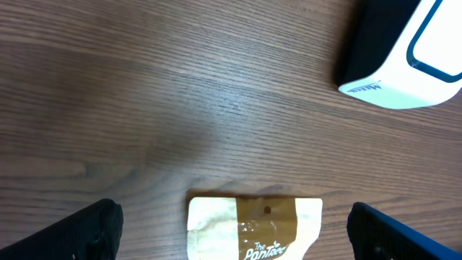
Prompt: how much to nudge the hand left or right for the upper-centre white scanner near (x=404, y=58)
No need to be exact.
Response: right by 13 cm

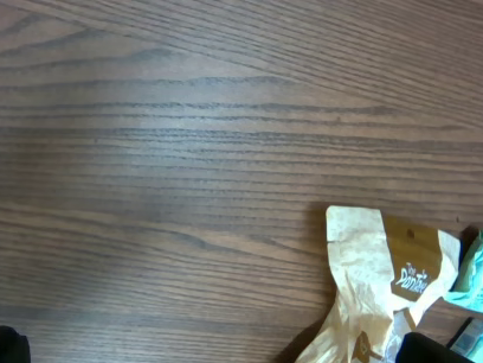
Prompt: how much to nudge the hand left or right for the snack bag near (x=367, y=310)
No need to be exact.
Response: right by 12 cm

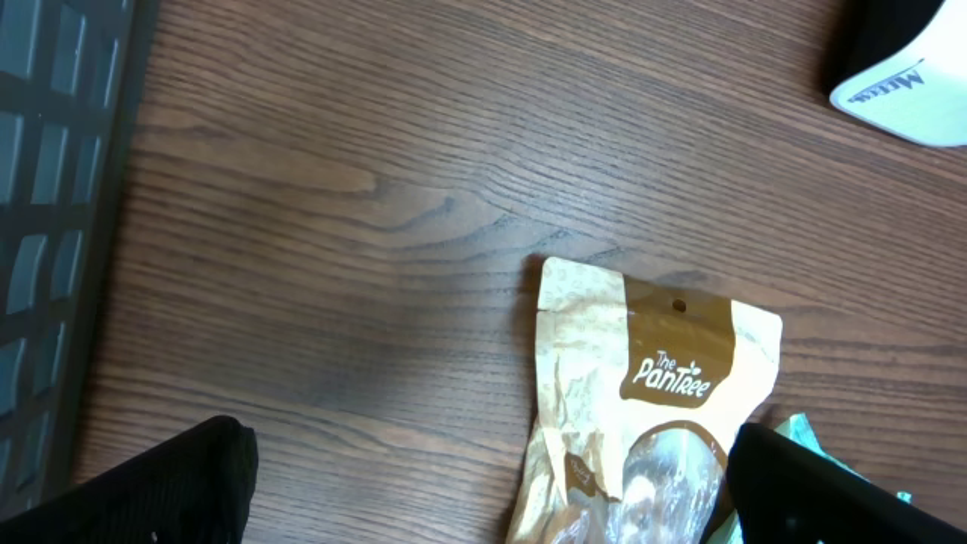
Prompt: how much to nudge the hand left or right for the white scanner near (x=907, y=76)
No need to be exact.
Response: right by 20 cm

